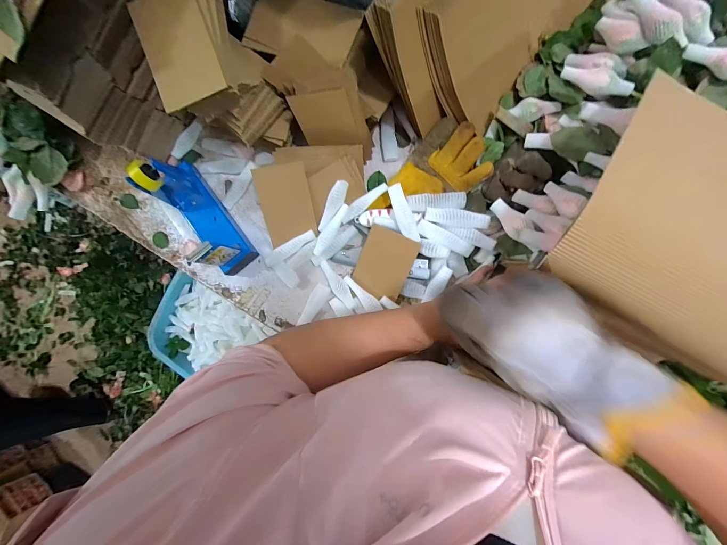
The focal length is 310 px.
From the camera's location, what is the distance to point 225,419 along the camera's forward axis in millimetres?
193

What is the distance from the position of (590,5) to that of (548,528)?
684 millimetres

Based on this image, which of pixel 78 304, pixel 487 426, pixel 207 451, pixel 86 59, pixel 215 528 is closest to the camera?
pixel 215 528

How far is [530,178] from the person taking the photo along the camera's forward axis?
17.16 inches

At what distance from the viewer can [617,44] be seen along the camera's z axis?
40.6 cm

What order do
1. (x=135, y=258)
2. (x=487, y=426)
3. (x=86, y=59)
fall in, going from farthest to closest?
(x=135, y=258) > (x=86, y=59) > (x=487, y=426)

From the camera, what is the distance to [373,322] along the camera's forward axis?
0.332 m

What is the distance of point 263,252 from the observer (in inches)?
20.61

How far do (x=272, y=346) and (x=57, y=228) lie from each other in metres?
2.346

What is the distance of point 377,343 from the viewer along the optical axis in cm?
33.2

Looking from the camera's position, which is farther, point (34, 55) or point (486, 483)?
point (34, 55)

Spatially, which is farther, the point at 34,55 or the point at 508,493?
the point at 34,55

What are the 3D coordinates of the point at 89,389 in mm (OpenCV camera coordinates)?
(-1595, 678, 1790)

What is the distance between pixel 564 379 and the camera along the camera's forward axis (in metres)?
0.222

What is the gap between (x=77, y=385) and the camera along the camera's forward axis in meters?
1.745

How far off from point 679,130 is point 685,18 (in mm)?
173

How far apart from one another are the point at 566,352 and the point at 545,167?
32.1 centimetres

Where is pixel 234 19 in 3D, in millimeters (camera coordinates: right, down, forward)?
(-169, -332, 402)

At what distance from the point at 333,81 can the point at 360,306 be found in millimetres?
312

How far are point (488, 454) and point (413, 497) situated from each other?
0.183ft

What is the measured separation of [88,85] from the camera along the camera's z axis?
1.294 feet

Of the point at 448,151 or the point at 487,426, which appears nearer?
the point at 487,426

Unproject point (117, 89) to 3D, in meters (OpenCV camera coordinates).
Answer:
(-0.339, -0.253, 0.424)
